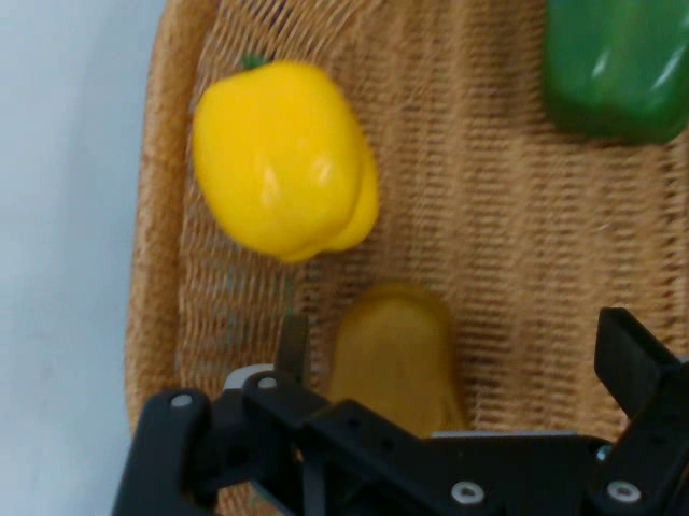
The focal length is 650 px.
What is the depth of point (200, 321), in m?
0.279
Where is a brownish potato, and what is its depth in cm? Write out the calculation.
Pixel: (395, 349)
Endpoints: (331, 371), (455, 352)
Apparent size = sqrt((455 - 331)**2 + (371 - 352)**2) = 125 px
Physical size ~ 4.6 cm
Depth = focal length * physical size / apparent size = 650 * 4.6 / 125 = 23.9 cm
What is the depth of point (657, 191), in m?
0.266
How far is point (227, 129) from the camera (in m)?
0.246
